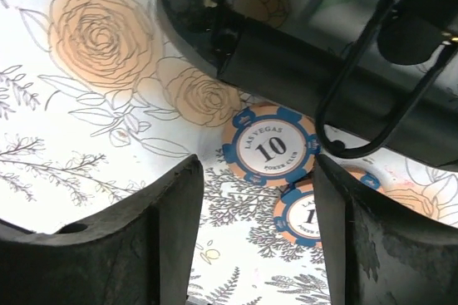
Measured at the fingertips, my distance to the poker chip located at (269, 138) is 1.1cm.
